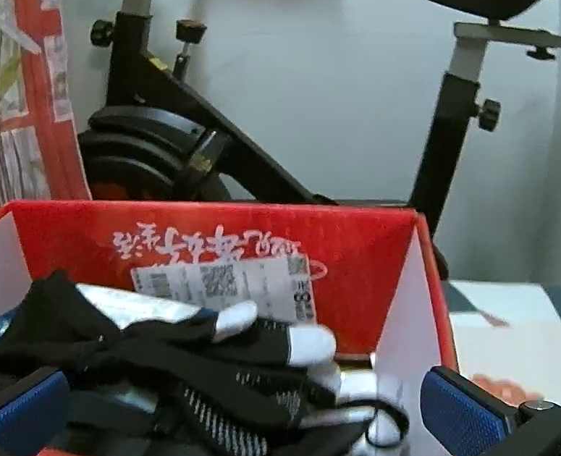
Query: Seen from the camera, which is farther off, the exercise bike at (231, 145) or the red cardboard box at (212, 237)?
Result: the exercise bike
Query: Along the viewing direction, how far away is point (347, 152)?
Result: 47.0in
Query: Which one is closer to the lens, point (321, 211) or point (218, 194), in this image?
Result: point (321, 211)
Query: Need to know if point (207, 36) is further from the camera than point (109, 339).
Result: yes
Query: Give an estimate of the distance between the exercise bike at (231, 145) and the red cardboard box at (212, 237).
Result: 24.4in
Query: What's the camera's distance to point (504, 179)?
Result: 45.1in
